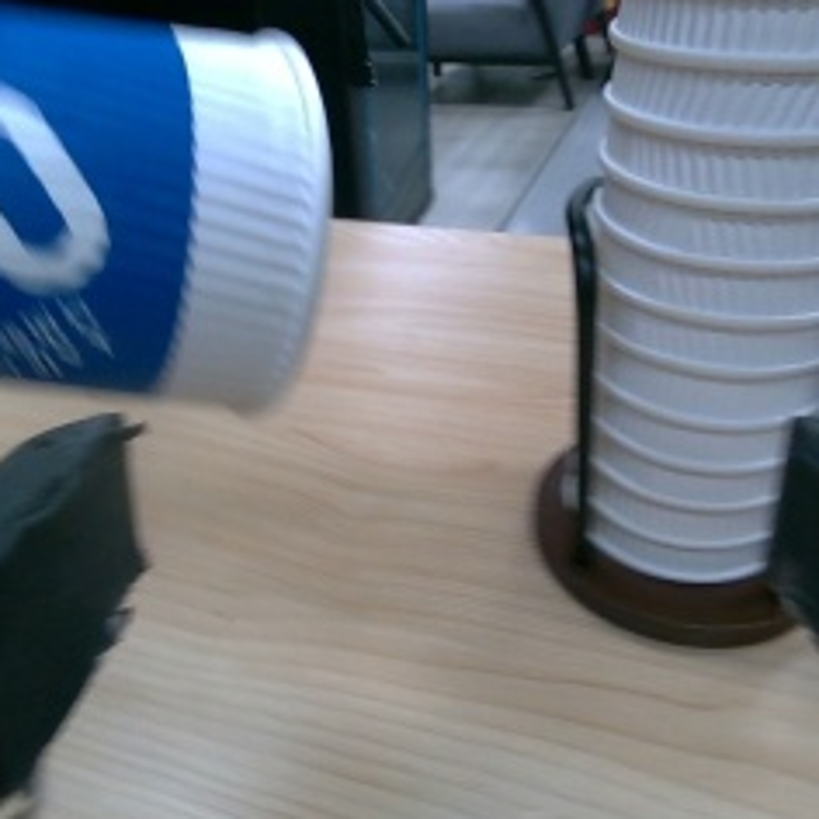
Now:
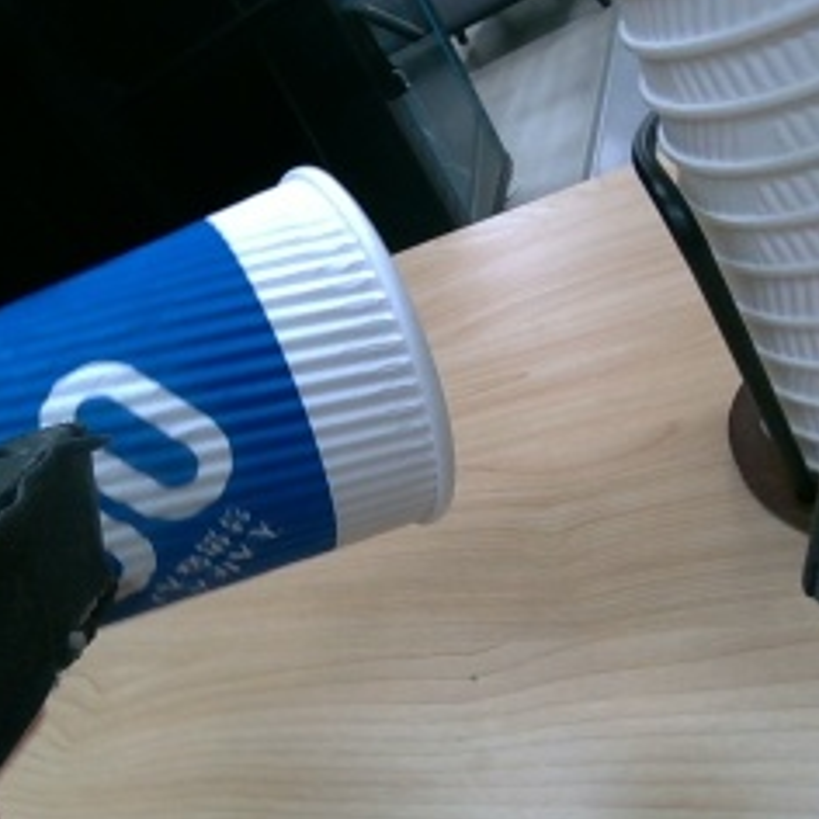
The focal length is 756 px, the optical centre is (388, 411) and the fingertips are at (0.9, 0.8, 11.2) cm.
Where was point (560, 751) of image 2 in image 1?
[280, 705]
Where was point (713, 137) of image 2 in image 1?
[640, 213]
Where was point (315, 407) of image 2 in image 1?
[203, 245]
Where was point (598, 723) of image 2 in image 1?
[325, 692]
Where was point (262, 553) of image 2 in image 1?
[91, 368]
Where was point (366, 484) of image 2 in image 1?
[216, 341]
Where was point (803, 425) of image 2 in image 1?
[601, 495]
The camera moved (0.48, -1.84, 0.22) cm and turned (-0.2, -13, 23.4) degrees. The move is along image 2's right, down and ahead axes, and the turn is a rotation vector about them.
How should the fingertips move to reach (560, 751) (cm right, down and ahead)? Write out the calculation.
In image 1: (280, 705)
Lens distortion: small
Without the rotation = (280, 705) rotated by (0.2, 13, -23.4) degrees = (574, 689)
Parallax in y = 689 − 751 = -62 px
Pixels from centre = 689 − 411 = 278 px
Depth = (focal length × move down − pixels from centre × move ahead) ÷ parallax = (756 × (-1.84) − 278 × 0.22) ÷ (-62) = (-1391.04 − 61.16) ÷ (-62) = -1452.2 ÷ (-62) = 23.4 cm
Right of the camera = (x − centre x) × depth ÷ focal length = (560 − 388) × 23.4 ÷ 756 = 5.3 cm
Down from the camera = (y − centre y) × depth ÷ focal length = (751 − 411) × 23.4 ÷ 756 = 10.5 cm
Offset = (right, down, depth) − fingertips = (5.3, 10.5, 23.4) − (0.9, 0.8, 11.2) = (4.4, 9.7, 12.2) cm
Would the fingertips close on that exact spot? no
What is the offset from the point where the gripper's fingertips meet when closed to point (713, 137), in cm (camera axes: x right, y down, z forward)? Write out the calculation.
In image 1: (640, 213)
Lens distortion: small
Without the rotation = (640, 213) rotated by (0.2, 13, -23.4) degrees = (730, 63)
Parallax in y = 63 − 137 = -74 px
Pixels from centre = 63 − 411 = -348 px
Depth = (focal length × move down − pixels from centre × move ahead) ÷ parallax = (756 × (-1.84) − (-348) × 0.22) ÷ (-74) = (-1391.04 − (-76.56)) ÷ (-74) = -1314.48 ÷ (-74) = 17.8 cm
Right of the camera = (x − centre x) × depth ÷ focal length = (713 − 388) × 17.8 ÷ 756 = 7.7 cm
Down from the camera = (y − centre y) × depth ÷ focal length = (137 − 411) × 17.8 ÷ 756 = -6.5 cm
Offset = (right, down, depth) − fingertips = (7.7, -6.5, 17.8) − (0.9, 0.8, 11.2) = (6.8, -7.3, 6.6) cm
Would the fingertips close on that exact spot? no
